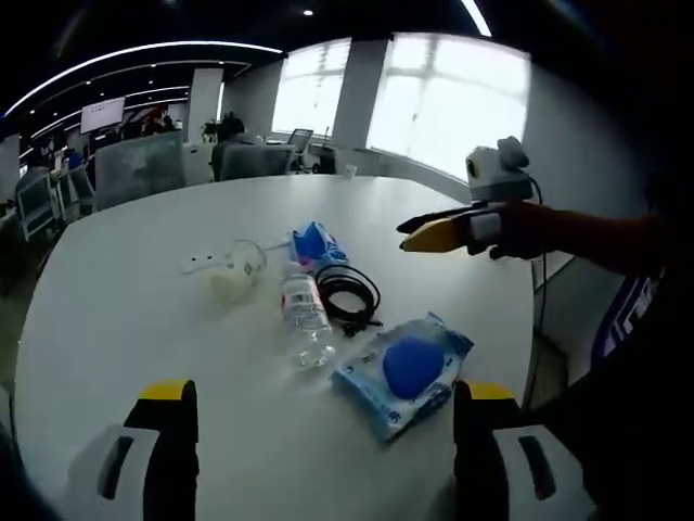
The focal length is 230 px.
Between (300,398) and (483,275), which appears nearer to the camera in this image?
(300,398)

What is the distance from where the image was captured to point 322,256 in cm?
41.7

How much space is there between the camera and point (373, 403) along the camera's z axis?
0.737 ft

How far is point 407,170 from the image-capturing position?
7.997 ft

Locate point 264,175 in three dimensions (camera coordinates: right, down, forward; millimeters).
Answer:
(-410, -584, 1191)

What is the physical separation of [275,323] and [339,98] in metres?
3.815

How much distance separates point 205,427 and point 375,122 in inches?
133.82

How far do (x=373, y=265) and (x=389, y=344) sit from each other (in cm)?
22.0

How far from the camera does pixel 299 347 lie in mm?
261

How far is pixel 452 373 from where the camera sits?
27.9 cm

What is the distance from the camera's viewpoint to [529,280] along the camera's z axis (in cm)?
65.3

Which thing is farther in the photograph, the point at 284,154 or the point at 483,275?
the point at 284,154

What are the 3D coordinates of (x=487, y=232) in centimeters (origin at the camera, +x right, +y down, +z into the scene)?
(14.3, -4.1, 17.9)

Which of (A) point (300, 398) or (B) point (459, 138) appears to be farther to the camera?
(B) point (459, 138)

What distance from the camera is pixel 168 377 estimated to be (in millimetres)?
209

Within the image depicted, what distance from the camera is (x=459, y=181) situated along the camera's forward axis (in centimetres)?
200.9

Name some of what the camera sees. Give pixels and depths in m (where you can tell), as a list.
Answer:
- coiled black cable (349, 296)
- white table (130, 315)
- thin white strip (206, 261): 0.405 m

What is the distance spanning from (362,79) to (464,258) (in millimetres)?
3333
